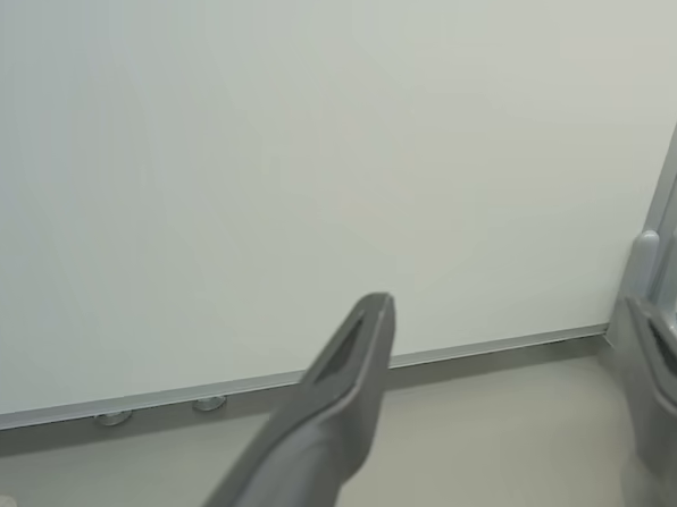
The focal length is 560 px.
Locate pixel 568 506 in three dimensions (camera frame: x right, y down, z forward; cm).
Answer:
(25.9, 29.4, 58.2)

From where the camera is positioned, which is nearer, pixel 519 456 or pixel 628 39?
pixel 628 39

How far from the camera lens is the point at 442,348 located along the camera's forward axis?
0.712m

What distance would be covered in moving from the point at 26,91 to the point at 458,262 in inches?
16.72

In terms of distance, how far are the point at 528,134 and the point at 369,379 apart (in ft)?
1.822

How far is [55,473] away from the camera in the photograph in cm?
66.8

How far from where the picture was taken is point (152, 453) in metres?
0.687

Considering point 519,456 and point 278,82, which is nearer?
point 278,82

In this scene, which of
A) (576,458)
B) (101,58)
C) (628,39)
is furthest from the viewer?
(576,458)

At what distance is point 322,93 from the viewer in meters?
0.528

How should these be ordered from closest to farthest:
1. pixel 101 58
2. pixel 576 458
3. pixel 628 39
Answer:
pixel 101 58 < pixel 628 39 < pixel 576 458

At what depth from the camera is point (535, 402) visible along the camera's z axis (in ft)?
2.382

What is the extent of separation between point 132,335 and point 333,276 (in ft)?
0.673

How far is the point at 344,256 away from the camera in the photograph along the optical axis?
0.617 m

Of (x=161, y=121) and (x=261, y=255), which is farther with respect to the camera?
(x=261, y=255)

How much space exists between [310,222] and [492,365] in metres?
0.382

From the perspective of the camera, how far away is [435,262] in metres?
0.642

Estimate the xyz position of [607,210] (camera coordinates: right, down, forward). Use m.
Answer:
(0.337, -0.058, 0.651)

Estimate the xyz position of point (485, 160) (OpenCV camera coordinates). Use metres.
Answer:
(0.158, -0.103, 0.589)

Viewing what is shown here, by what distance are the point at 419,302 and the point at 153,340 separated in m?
0.285

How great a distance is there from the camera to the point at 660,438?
7.2cm

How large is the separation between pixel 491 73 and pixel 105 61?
0.331 m

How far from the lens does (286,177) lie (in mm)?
562
